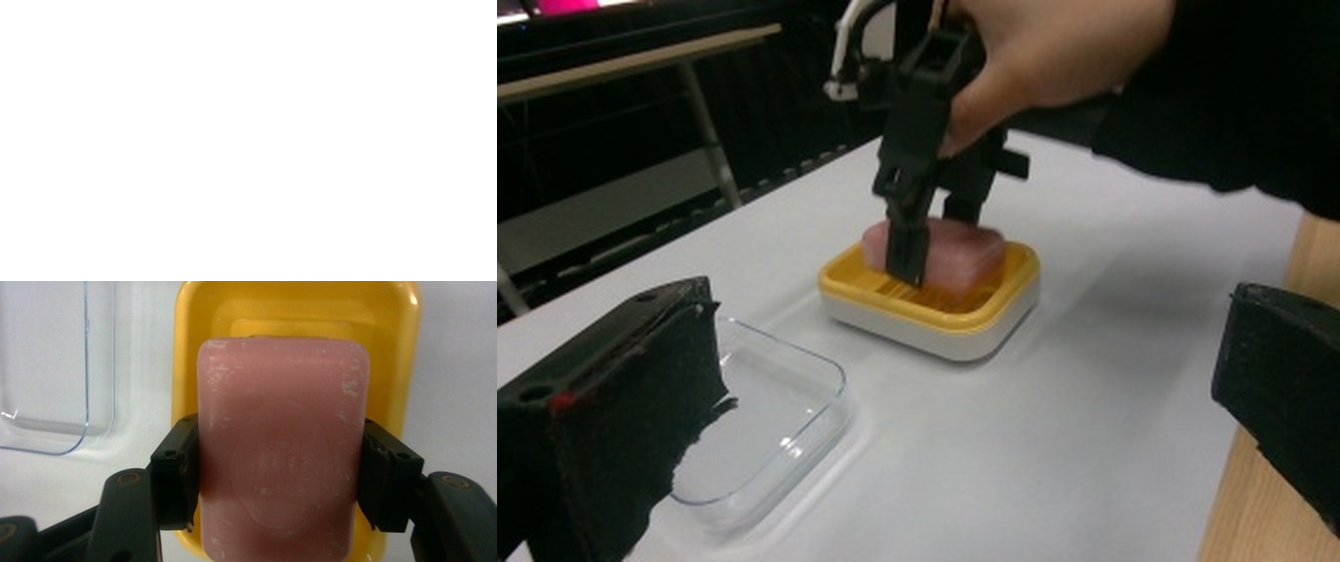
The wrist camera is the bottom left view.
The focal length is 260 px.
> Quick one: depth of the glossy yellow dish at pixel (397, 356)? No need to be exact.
Its depth is about 9 cm.
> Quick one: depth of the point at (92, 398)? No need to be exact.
Its depth is about 16 cm.
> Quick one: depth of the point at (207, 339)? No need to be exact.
Its depth is about 12 cm.
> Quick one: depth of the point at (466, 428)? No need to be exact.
Its depth is about 12 cm.
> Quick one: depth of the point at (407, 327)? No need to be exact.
Its depth is about 9 cm.
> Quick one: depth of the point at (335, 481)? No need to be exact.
Its depth is about 7 cm.
